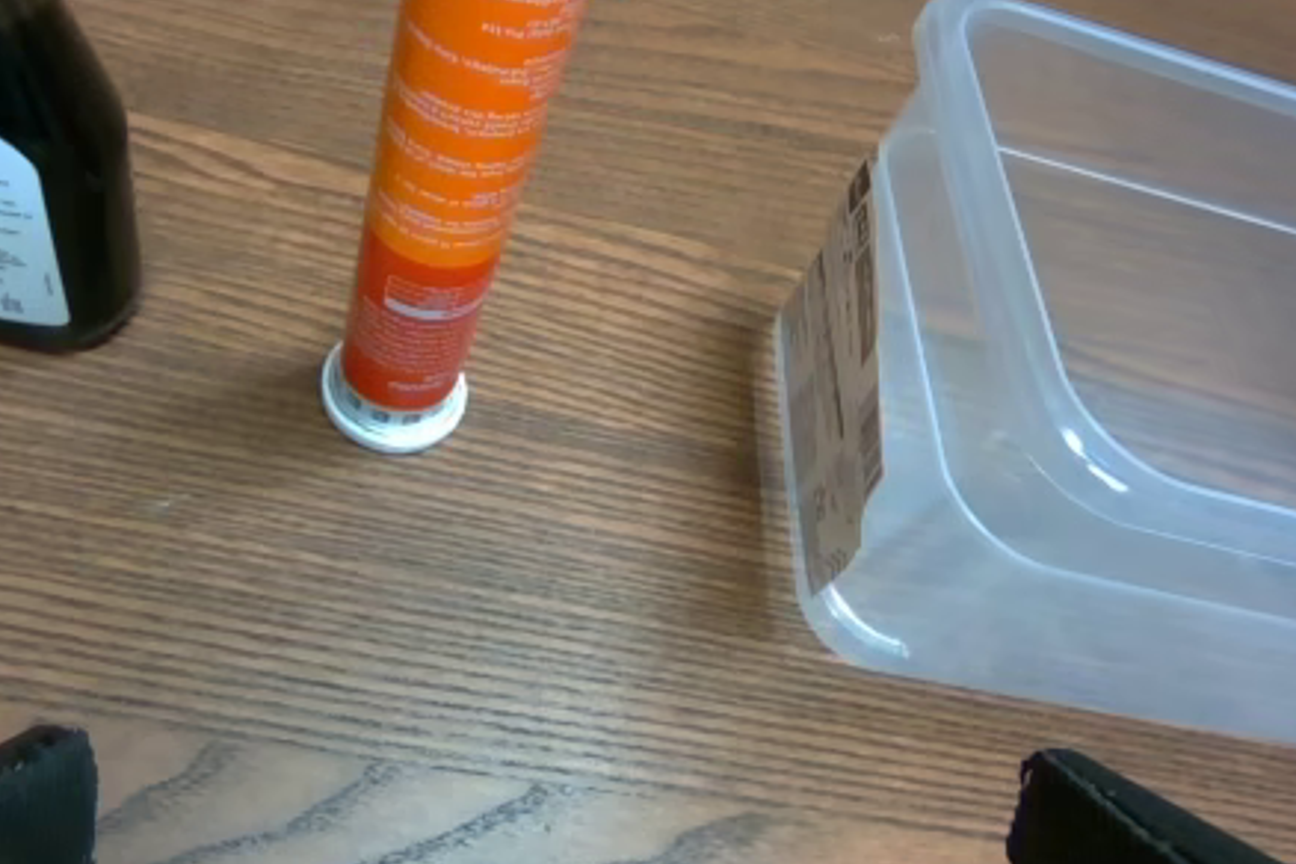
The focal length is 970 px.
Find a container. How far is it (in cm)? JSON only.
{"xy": [1182, 504], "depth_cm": 14.4}
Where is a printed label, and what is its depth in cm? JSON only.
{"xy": [832, 303], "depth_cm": 22.9}
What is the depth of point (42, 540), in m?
0.19
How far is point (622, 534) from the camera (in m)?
0.23
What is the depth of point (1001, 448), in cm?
16.0
